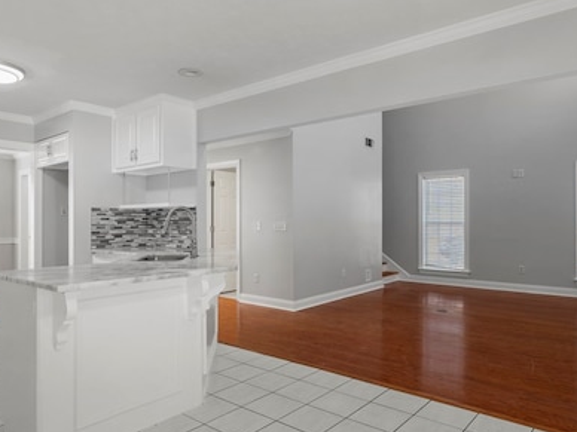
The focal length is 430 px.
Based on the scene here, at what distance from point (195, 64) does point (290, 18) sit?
47.2 inches

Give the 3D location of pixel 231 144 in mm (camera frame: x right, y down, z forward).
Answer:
(-853, -1057, 6446)

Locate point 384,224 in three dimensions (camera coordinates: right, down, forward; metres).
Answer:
(1.97, 0.19, 8.93)

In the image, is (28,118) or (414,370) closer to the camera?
(414,370)

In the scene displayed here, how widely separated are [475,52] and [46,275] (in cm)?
312

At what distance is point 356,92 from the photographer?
3.66 meters

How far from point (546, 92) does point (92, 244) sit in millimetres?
7159

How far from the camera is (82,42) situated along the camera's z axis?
11.1 ft

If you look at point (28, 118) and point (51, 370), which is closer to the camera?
point (51, 370)

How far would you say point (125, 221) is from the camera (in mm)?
5581

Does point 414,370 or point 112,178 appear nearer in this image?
point 414,370

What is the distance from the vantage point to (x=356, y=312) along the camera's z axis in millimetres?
5725

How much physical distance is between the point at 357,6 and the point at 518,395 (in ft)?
9.48

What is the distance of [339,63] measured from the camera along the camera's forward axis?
12.3 feet

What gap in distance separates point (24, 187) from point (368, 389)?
23.4 feet

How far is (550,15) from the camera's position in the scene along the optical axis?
275 cm

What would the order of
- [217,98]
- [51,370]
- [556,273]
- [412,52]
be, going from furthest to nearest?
[556,273], [217,98], [412,52], [51,370]

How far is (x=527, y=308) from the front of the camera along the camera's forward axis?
19.6 feet

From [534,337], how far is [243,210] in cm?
398

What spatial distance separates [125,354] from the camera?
8.12 feet

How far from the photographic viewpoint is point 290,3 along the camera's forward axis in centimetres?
283

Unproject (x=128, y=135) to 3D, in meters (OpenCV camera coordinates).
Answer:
(-1.90, -0.95, 5.15)

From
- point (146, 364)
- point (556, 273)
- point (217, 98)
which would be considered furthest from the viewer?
point (556, 273)
